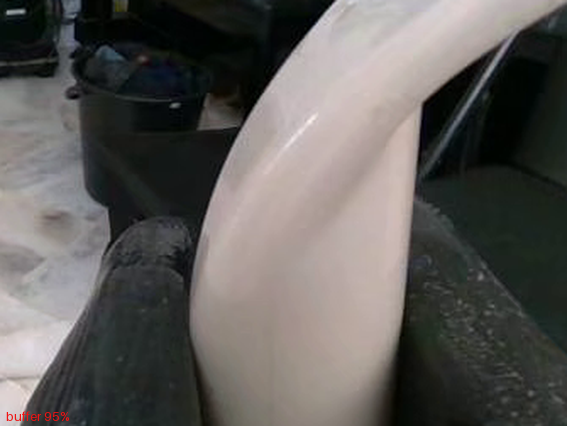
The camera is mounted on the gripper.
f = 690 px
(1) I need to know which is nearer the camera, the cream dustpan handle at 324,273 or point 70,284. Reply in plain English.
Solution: Comparing the cream dustpan handle at 324,273 and point 70,284, the smaller distance from the camera belongs to the cream dustpan handle at 324,273.
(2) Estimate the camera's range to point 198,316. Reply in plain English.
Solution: The photo places point 198,316 at a depth of 6.5 centimetres.
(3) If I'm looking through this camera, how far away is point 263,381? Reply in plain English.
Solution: The camera is separated from point 263,381 by 6.5 centimetres.
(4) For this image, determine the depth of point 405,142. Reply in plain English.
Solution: The estimated depth of point 405,142 from the camera is 6.8 centimetres.
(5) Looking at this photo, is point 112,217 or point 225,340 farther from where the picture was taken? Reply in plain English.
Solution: Between point 112,217 and point 225,340, the one lying at greater depth is point 112,217.
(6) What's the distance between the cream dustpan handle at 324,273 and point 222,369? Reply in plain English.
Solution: The Euclidean distance from the cream dustpan handle at 324,273 to point 222,369 measures 1.5 centimetres.
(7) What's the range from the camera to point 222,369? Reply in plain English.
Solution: In this image, the depth of point 222,369 is roughly 6.6 centimetres.
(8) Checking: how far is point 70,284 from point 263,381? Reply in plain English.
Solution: Going straight from point 70,284 to point 263,381 covers 115.0 centimetres.
